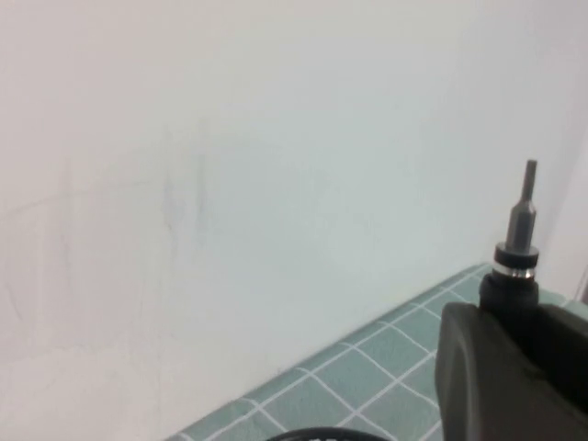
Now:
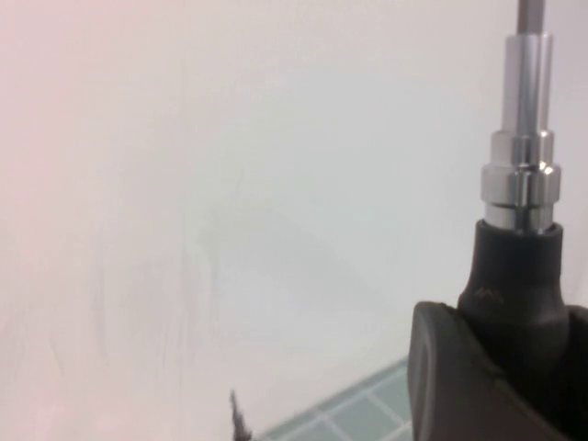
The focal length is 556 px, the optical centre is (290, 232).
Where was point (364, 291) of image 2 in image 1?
[355, 238]
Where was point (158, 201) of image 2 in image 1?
[141, 114]
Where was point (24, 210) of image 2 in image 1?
out of view
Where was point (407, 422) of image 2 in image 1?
[400, 375]
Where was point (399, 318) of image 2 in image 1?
[386, 269]
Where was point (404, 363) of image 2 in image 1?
[390, 317]
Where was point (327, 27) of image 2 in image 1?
out of view
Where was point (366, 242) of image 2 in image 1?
[360, 183]
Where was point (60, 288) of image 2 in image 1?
[24, 213]
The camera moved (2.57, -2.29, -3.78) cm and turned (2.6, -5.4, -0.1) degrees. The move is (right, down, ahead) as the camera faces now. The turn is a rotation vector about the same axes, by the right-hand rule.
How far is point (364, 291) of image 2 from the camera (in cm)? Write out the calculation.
In image 1: (355, 238)
Lens distortion: small
Corrected for the turn = (355, 238) rotated by (-2.6, 5.4, 0.1) degrees = (409, 264)
Parallax in x = 409 - 364 = 45 px
Pixels from centre = 409 - 290 = 119 px
Depth = (focal length * move right - pixels from centre * move ahead) / parallax = (556 * 2.57 - 119 * (-3.78)) / 45 = (1428.92 - (-449.82)) / 45 = 1878.74 / 45 = 41.7 cm
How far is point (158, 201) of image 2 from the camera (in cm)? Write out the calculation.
In image 1: (141, 114)
Lens distortion: small
Corrected for the turn = (141, 114) rotated by (-2.6, 5.4, 0.1) degrees = (197, 142)
Parallax in y = 142 - 201 = -59 px
Pixels from centre = 142 - 232 = -90 px
Depth = (focal length * move down - pixels from centre * move ahead) / parallax = (556 * (-2.29) - (-90) * (-3.78)) / (-59) = (-1273.24 - 340.2) / (-59) = -1613.44 / (-59) = 27.3 cm
